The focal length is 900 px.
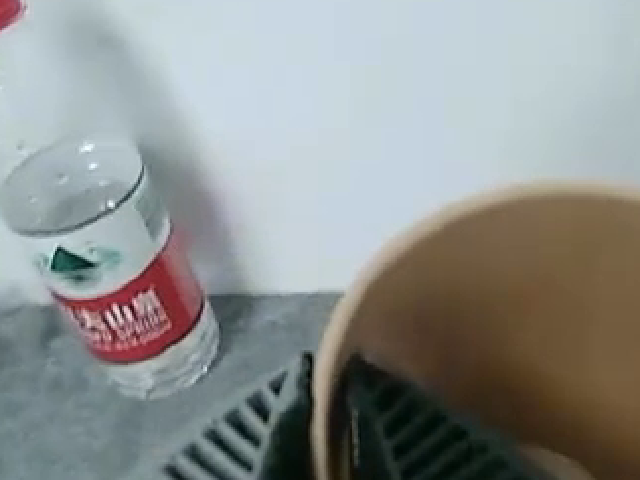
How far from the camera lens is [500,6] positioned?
38.6 centimetres

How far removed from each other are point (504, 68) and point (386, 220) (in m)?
0.106

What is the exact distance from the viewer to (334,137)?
439 mm

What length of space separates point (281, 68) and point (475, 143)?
100 millimetres

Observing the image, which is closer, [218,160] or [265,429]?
[265,429]

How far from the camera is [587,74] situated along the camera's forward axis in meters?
0.399

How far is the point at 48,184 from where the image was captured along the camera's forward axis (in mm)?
400

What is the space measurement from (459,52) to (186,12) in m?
0.126

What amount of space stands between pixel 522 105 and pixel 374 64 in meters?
0.072

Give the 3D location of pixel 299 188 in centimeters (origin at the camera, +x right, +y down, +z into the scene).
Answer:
(-1.1, -2.6, 46.3)

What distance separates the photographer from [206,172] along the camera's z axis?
0.469m

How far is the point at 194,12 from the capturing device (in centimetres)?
41.2

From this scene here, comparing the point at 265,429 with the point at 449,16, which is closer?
the point at 265,429

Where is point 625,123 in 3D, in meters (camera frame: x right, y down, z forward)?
(0.143, -0.055, 0.411)

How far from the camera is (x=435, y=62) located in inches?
16.06

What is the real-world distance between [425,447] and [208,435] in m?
0.026

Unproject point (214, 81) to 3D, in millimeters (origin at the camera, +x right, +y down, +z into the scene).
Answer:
(-50, -76, 433)

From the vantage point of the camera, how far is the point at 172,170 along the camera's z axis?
0.472m

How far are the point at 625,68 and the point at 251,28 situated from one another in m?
0.171

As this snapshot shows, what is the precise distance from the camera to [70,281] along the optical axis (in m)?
0.399
